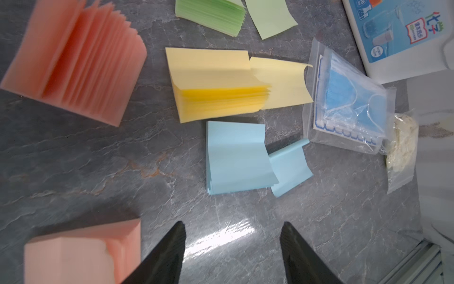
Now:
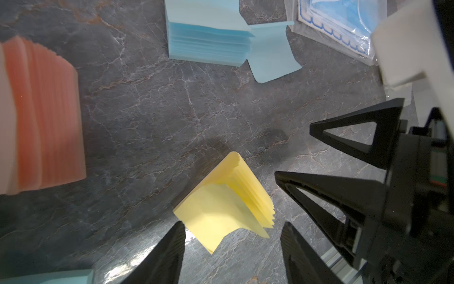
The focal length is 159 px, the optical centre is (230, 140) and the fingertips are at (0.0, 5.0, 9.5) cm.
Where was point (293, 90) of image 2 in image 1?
[304, 193]
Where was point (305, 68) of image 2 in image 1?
[316, 170]
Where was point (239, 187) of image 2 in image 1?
out of view
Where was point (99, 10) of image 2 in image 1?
[158, 164]
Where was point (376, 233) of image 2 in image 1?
out of view
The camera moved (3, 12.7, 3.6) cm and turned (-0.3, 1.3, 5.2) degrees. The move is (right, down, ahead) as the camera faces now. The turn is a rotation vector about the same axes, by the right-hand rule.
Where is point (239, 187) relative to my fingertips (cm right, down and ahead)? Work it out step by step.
Match in image 1: out of view, so can't triangulate
Estimated depth ~ 11.7 cm
Right of the camera ~ 0.6 cm
Down from the camera ~ 3.3 cm
Offset = (right, down, depth) - fingertips = (0.6, 3.3, 11.7) - (0.0, 5.0, 9.5) = (0.6, -1.7, 2.2) cm
Is that point where the fingertips would close? no
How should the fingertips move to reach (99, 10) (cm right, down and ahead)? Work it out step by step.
Match in image 1: (158, 164)
Lens distortion: small
Without the rotation = (158, 164) rotated by (0.3, -1.3, -5.2) degrees = (156, 170)
Disparity in y = 170 - 10 = 160 px
Pixels from centre = 170 - 140 = 30 px
Depth = (focal length * move down - pixels from centre * move ahead) / disparity = (159 * 12.7 - 30 * 3.6) / 160 = (2019.3 - 108) / 160 = 1911.3 / 160 = 11.9 cm
Right of the camera ~ -9.9 cm
Down from the camera ~ -9.2 cm
Offset = (right, down, depth) - fingertips = (-9.9, -9.2, 11.9) - (0.0, 5.0, 9.5) = (-9.9, -14.2, 2.4) cm
Is that point where the fingertips would close? no
